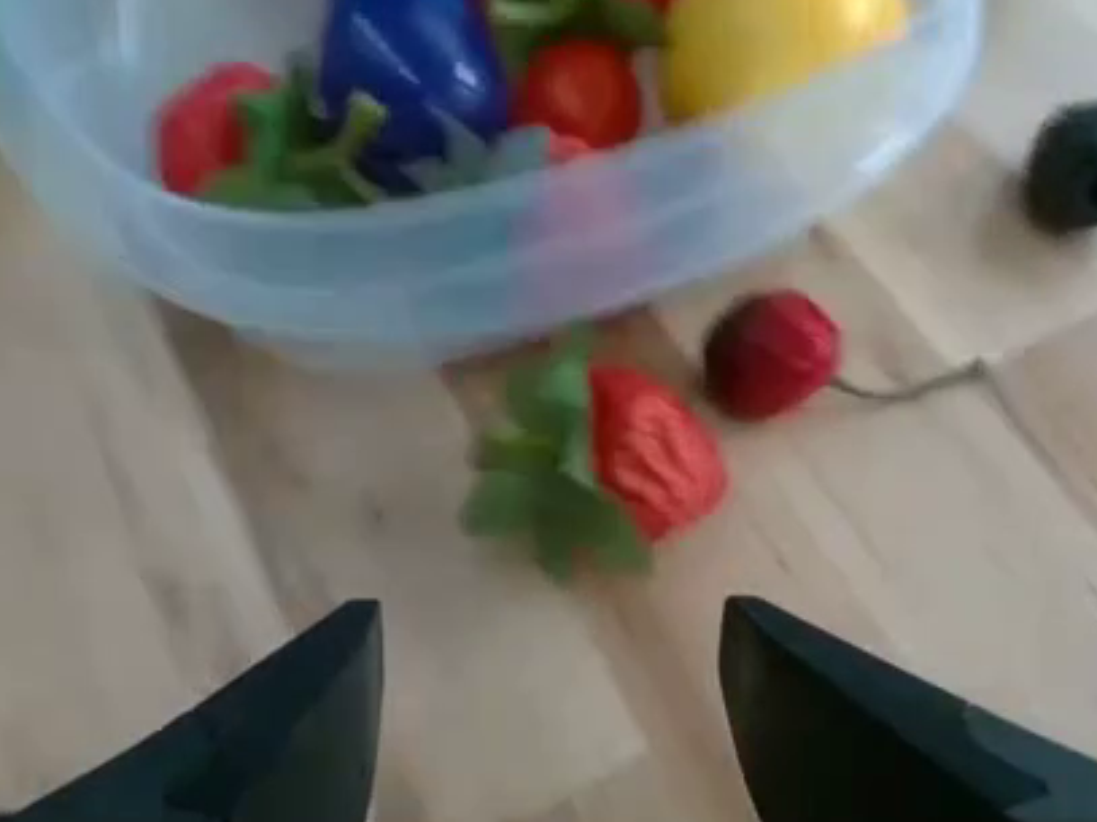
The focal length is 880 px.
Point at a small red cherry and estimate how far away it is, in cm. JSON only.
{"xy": [774, 351], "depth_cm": 14.8}
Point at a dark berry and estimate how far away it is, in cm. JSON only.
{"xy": [1090, 160], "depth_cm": 16.5}
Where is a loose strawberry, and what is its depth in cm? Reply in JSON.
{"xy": [626, 456], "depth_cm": 13.2}
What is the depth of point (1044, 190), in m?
0.17
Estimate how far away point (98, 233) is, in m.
0.13
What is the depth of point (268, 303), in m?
0.12
